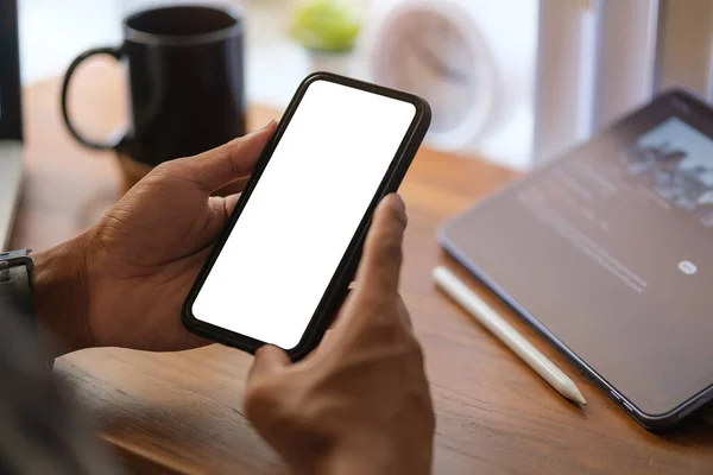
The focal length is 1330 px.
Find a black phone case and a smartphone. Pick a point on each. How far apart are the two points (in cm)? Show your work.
Black phone case: pixel (355, 244), depth ≈ 69.5 cm
Smartphone: pixel (307, 215), depth ≈ 72.1 cm
Offset across the image ≈ 3.1 cm
Depth offset = 72.1 − 69.5 = 2.6 cm
Total distance = √(offset across the image² + depth offset²) = √(3.1² + 2.6²) = 4.0 cm
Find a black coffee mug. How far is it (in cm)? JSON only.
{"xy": [176, 82], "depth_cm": 85.7}
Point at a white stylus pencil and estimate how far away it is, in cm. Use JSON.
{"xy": [506, 334], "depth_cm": 76.8}
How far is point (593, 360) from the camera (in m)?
0.736
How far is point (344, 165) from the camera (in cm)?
72.2
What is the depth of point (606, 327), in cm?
75.0
